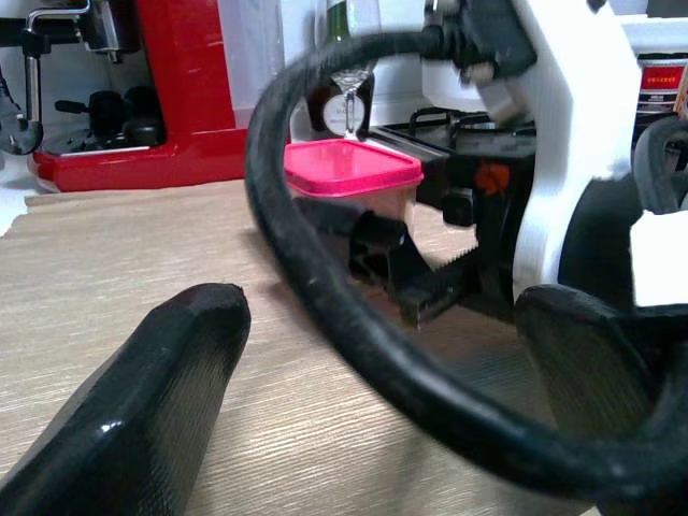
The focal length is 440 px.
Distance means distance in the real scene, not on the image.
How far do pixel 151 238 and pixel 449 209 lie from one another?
232 millimetres

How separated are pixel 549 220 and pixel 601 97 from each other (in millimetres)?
36

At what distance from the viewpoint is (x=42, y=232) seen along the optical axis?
33.3 cm

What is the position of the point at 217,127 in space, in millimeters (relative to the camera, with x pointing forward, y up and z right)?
(432, 131, -130)

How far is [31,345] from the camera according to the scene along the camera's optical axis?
20.0cm

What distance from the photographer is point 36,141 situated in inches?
16.65

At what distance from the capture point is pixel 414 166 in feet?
0.697

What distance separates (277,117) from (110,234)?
11.75 inches

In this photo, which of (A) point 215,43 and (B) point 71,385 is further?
(A) point 215,43

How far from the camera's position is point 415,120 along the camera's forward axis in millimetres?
587

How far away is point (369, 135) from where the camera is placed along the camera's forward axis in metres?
0.637

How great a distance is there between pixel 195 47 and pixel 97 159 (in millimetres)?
139

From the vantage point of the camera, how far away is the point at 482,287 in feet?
0.520

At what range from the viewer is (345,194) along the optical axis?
0.645ft

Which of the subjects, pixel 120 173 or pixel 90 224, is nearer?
pixel 90 224

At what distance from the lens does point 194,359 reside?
0.070 metres

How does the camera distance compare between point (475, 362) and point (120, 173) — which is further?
point (120, 173)

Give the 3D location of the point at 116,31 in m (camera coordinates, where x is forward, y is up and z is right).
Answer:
(0.429, 0.225, -0.230)

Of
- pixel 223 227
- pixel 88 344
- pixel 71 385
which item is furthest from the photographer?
pixel 223 227

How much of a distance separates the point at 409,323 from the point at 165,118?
363 millimetres

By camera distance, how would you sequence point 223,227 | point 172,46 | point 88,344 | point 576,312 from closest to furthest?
point 576,312, point 88,344, point 223,227, point 172,46

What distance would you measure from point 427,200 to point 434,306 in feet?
0.253

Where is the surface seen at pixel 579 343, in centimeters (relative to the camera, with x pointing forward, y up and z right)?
(7.7, -1.5, 4.1)
